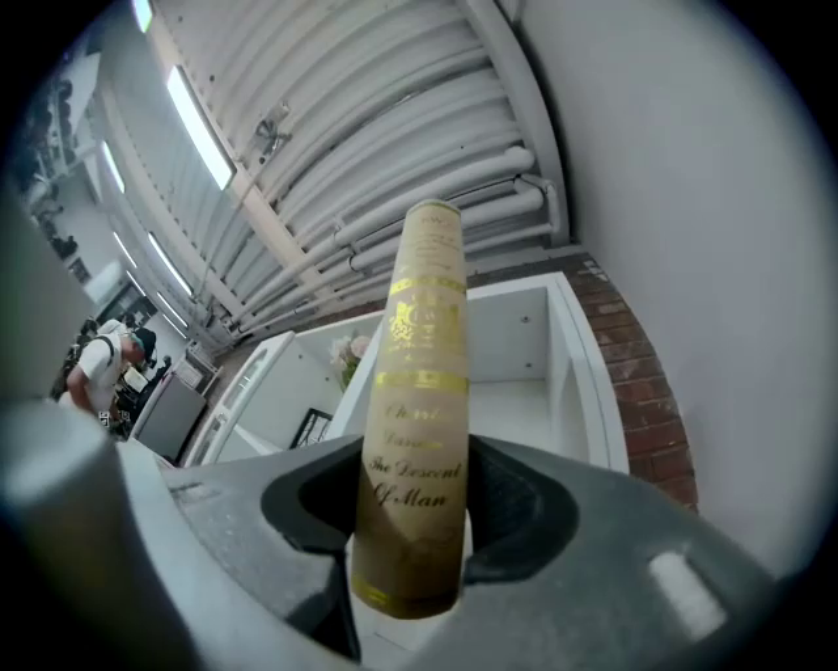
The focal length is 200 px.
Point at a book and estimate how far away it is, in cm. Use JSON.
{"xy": [419, 421], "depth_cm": 8.2}
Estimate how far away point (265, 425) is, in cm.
45.8
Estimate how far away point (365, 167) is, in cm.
102.9
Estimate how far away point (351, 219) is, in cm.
131.1
